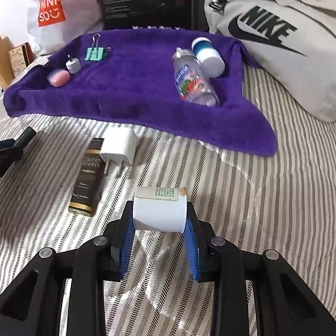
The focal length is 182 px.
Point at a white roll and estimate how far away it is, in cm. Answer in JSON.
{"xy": [159, 214], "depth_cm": 10.1}
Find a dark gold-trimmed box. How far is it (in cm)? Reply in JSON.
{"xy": [88, 178], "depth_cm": 15.5}
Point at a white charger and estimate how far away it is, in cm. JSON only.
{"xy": [119, 146], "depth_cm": 15.3}
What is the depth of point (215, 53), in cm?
20.4
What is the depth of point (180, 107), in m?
0.156
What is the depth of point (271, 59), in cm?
19.5
